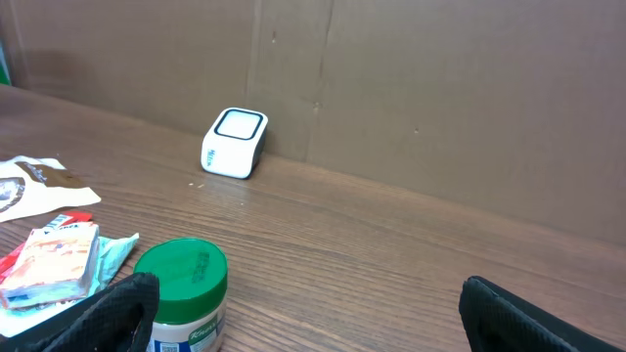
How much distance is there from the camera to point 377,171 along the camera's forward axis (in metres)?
0.626

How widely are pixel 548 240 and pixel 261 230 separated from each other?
0.478 metres

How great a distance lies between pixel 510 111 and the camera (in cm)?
52.1

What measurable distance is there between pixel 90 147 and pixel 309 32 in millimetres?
444

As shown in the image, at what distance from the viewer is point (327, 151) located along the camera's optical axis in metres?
0.641

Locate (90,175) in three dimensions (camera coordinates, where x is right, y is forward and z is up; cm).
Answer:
(-33.3, 47.8, -0.2)

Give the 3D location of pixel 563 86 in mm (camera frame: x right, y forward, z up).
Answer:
(393, 487, 136)

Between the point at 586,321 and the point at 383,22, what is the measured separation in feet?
1.623

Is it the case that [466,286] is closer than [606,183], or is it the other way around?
[466,286]

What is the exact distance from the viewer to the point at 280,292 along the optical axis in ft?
1.091

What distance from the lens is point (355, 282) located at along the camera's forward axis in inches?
14.39

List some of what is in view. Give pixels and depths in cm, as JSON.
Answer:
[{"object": "jar", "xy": [181, 292], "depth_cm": 21.3}, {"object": "scanner", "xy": [235, 144], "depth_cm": 53.2}]

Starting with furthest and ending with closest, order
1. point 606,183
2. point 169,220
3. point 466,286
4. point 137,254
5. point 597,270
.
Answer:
point 606,183 → point 597,270 → point 169,220 → point 137,254 → point 466,286

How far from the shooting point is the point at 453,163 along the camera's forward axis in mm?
578

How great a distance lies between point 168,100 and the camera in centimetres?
71.2

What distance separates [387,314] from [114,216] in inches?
13.75

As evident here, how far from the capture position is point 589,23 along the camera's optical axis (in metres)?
0.452

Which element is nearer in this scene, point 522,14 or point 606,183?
point 522,14
